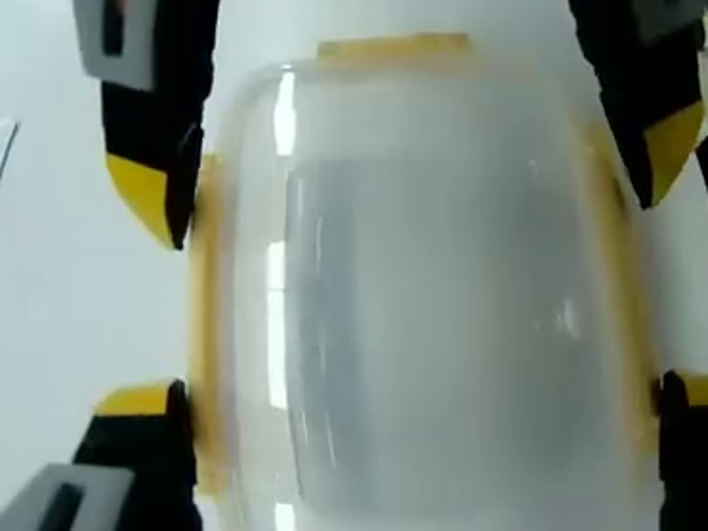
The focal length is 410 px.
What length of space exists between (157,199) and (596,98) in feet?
0.812

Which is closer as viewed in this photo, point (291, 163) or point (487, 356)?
point (487, 356)

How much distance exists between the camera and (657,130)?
0.256ft

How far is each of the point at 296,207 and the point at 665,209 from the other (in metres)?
0.214

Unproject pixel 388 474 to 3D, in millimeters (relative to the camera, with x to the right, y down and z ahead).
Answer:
(12, 102, 177)

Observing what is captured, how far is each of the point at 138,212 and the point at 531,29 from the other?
26.4 centimetres

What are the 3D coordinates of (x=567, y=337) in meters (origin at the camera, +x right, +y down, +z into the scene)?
(0.104, 0.039, 0.179)

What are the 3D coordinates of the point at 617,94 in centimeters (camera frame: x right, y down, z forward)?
(6.5, -4.1, 7.8)

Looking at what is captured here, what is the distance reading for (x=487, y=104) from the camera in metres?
0.214

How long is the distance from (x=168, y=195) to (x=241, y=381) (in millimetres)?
119

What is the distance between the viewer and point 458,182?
0.205 meters

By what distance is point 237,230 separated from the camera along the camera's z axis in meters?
0.217

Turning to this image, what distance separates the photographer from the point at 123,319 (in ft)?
0.704

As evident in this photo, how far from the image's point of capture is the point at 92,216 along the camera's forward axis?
0.235 meters

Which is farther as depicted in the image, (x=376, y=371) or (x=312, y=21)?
(x=312, y=21)

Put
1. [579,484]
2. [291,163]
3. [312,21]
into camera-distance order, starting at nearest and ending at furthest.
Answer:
[579,484] < [291,163] < [312,21]

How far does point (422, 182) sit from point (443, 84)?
6.8 centimetres

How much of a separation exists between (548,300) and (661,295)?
0.228 feet

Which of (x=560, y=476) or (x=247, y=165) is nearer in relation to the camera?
(x=560, y=476)

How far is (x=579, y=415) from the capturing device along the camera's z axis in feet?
0.554

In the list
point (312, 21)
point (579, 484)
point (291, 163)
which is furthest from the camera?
point (312, 21)

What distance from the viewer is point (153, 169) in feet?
0.322

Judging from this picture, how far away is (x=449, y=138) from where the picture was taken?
212 mm
